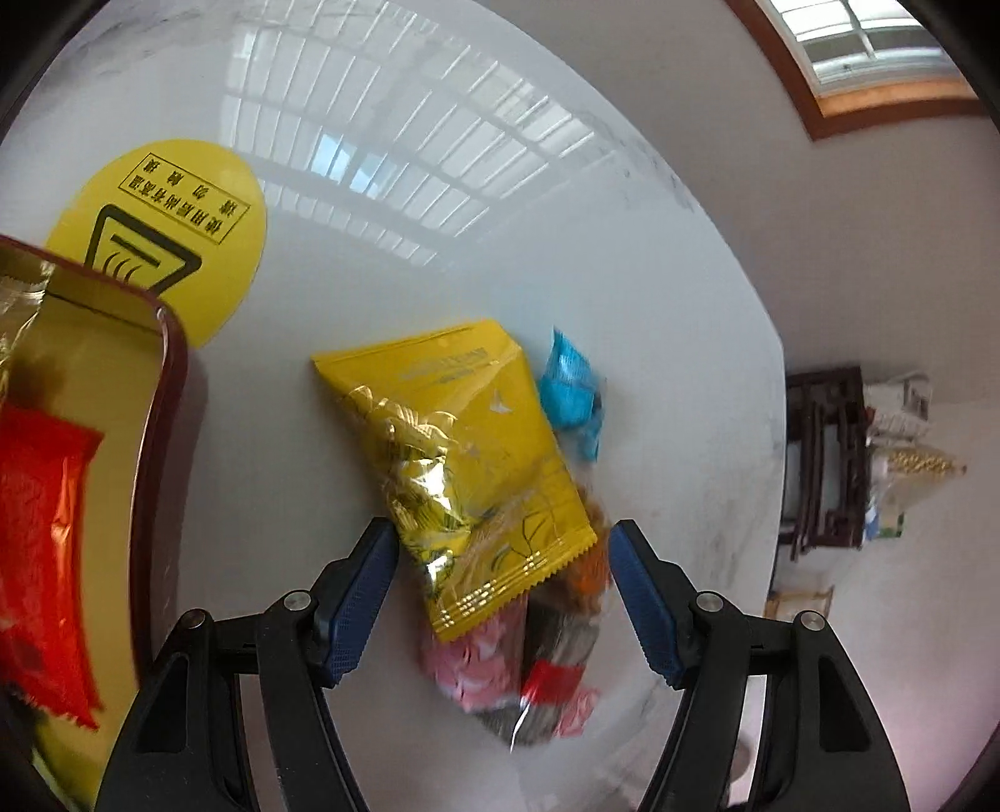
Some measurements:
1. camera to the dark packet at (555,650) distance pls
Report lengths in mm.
The dark packet at (555,650) has a depth from the camera of 125 millimetres.
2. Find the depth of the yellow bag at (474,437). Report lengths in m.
From where the picture was taken, the yellow bag at (474,437) is about 0.119 metres away.
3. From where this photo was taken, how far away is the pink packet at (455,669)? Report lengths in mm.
The distance from the camera to the pink packet at (455,669) is 106 millimetres.
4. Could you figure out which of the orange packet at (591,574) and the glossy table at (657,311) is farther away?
In terms of distance to the camera, between the orange packet at (591,574) and the glossy table at (657,311) the larger belongs to the glossy table.
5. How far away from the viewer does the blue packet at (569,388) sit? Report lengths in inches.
The camera is separated from the blue packet at (569,388) by 6.1 inches.
